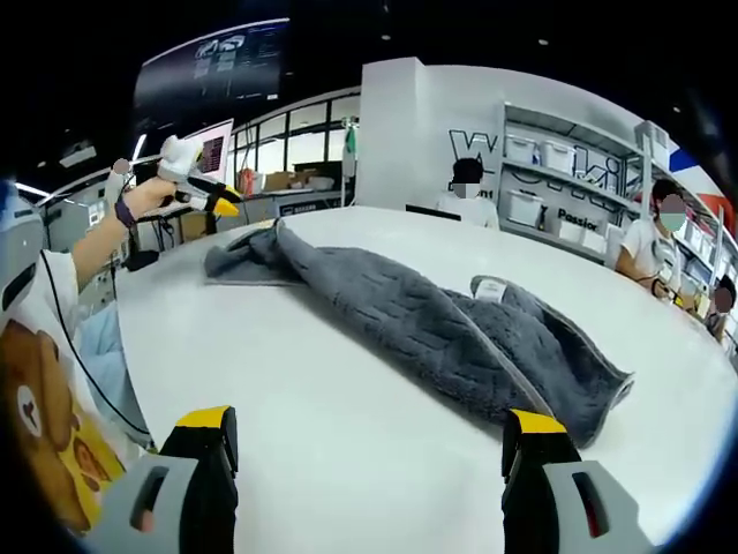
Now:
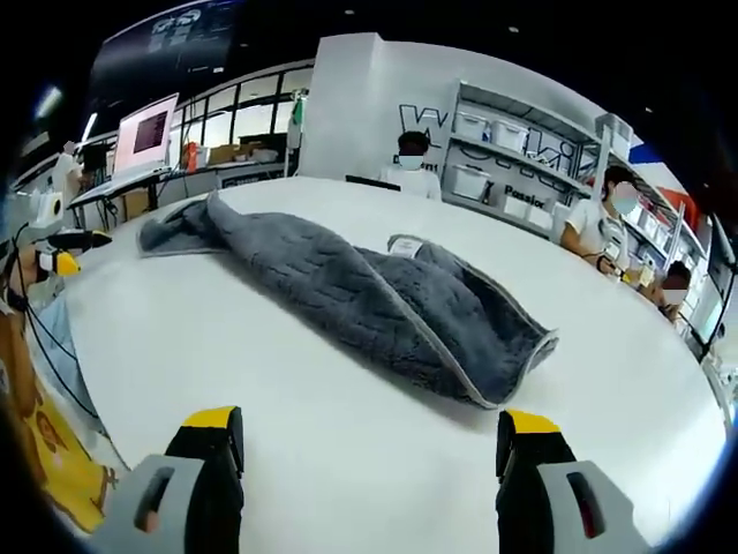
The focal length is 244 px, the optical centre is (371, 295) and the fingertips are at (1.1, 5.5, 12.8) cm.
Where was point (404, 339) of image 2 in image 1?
[502, 390]
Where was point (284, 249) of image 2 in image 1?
[368, 290]
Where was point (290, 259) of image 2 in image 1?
[376, 300]
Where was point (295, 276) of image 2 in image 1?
[385, 320]
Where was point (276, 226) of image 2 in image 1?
[354, 263]
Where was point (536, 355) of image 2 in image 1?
[616, 400]
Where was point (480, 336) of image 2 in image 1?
[561, 380]
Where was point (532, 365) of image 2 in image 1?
[611, 409]
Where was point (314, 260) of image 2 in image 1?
[403, 303]
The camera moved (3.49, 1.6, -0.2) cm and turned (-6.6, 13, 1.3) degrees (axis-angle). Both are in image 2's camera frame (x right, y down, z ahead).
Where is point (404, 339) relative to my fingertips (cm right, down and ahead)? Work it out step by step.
Same point in image 1: (502, 390)
Lens distortion: too large to triangulate
Estimated depth ≈ 17.3 cm
Right of the camera = (x - centre x) × depth / focal length = (404 - 371) × 17.3 / 244 = 2.3 cm
Down from the camera = (y - centre y) × depth / focal length = (339 - 295) × 17.3 / 244 = 3.1 cm
From the fingertips = (right, down, depth) - fingertips = (2.3, 3.1, 17.3) - (1.1, 5.5, 12.8) = (1.2, -2.4, 4.5) cm
Between the fingers? no
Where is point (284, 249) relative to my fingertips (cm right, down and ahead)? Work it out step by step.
Same point in image 1: (368, 290)
Lens distortion: too large to triangulate
Estimated depth ≈ 25.5 cm
Right of the camera ≈ -9.6 cm
Down from the camera ≈ -5.1 cm
From the fingertips = (right, down, depth) - fingertips = (-9.6, -5.1, 25.5) - (1.1, 5.5, 12.8) = (-10.7, -10.6, 12.7) cm
Between the fingers? no
